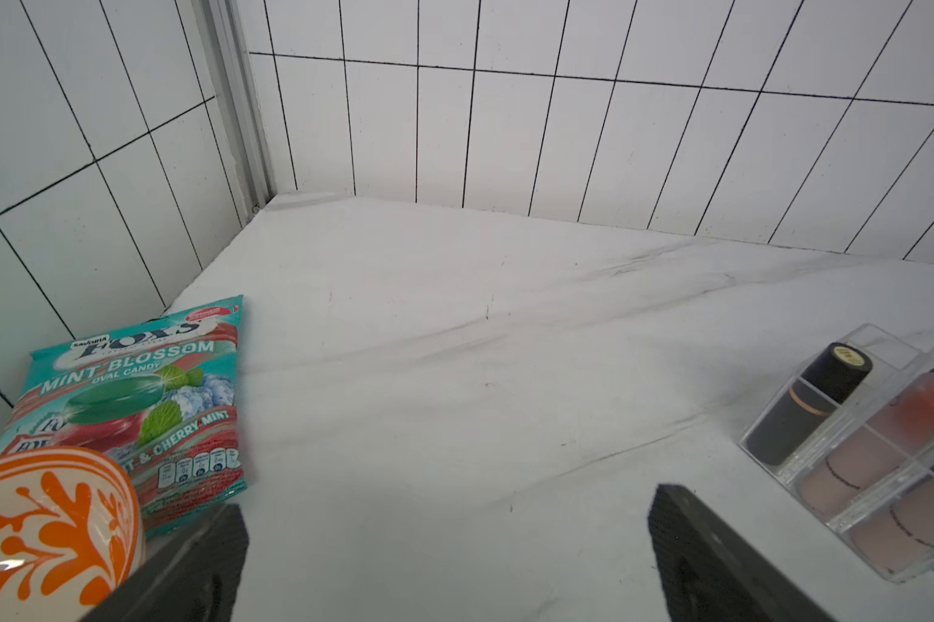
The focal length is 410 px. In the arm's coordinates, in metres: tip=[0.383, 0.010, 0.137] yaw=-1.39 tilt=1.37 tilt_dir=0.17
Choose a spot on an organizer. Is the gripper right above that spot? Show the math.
Organizer: pixel (865, 437)
Spot straight below the gripper: below the picture
Error right in the picture: about 0.212 m
Error up in the picture: about 0.066 m
Picture right, in the arm's axes = (cos(yaw), sin(yaw)) = (cos(-1.39), sin(-1.39)) = (0.180, -0.984)
Picture up, in the arm's axes = (-sin(yaw), cos(yaw)) = (0.984, 0.180)
Move = error right * picture right + error up * picture up = 0.212 * (0.180, -0.984) + 0.066 * (0.984, 0.180) = (0.103, -0.197) m
Target = tip + move = (0.383, 0.010) + (0.103, -0.197) = (0.486, -0.187) m
Length of the move = sqrt(0.103^2 + (-0.197)^2) = 0.222 m
Lined up (within 0.02 m)? 0.222 >= 0.02, so no
